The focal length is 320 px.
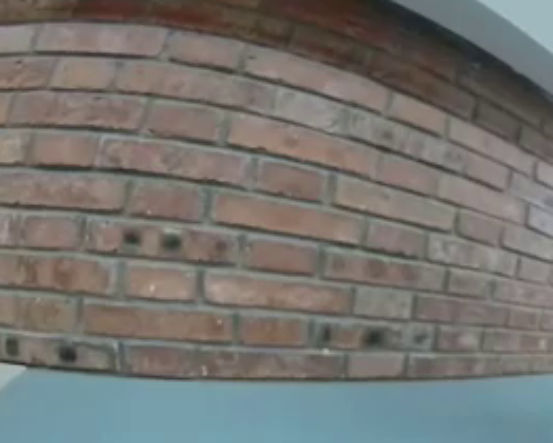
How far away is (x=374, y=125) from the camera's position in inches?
21.37

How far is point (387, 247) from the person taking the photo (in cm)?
53.1

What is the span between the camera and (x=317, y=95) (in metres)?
0.540

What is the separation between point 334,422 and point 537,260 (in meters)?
0.571

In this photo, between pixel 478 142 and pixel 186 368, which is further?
pixel 478 142

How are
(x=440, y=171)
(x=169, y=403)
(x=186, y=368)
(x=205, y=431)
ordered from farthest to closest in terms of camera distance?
(x=440, y=171) → (x=186, y=368) → (x=169, y=403) → (x=205, y=431)

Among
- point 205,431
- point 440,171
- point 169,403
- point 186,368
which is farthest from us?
point 440,171

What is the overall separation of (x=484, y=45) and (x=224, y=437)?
0.745 metres

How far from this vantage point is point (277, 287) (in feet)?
1.700

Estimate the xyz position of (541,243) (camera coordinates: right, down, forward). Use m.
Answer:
(0.567, 0.013, 0.554)

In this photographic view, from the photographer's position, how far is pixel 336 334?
1.700 ft

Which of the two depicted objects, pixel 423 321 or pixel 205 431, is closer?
pixel 205 431

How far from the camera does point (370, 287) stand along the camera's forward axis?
0.526 meters

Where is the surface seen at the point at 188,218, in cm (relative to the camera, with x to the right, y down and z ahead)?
(-12.7, -0.7, 51.9)

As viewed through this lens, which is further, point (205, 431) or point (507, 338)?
point (507, 338)

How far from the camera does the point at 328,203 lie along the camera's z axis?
531 mm

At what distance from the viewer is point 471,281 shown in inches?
21.15

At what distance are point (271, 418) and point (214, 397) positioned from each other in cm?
10.0

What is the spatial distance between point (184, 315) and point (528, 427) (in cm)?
58.3

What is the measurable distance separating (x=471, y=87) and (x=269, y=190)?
1.408ft

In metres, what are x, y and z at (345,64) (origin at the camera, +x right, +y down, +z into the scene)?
(0.093, -0.264, 0.545)

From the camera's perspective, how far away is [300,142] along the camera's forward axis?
535 millimetres

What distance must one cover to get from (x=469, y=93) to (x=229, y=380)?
2.206 feet
